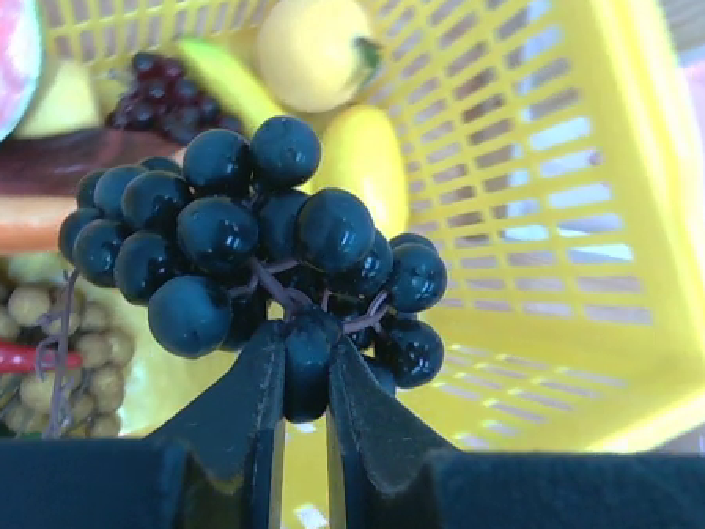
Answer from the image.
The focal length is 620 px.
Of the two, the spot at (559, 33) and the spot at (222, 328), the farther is the spot at (559, 33).
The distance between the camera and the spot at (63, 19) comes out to 339 mm.
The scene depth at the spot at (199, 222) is 134 mm.
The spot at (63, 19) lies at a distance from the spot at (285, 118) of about 263 mm.
